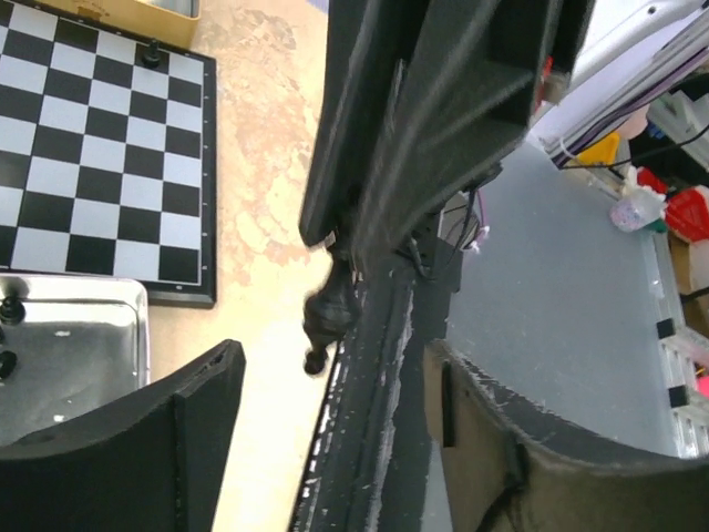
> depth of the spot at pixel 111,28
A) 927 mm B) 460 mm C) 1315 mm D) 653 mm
B) 460 mm
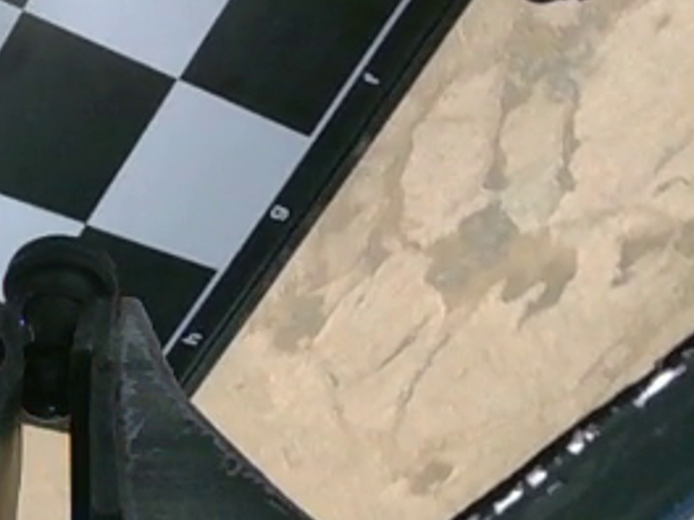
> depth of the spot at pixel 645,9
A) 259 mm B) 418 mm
A) 259 mm
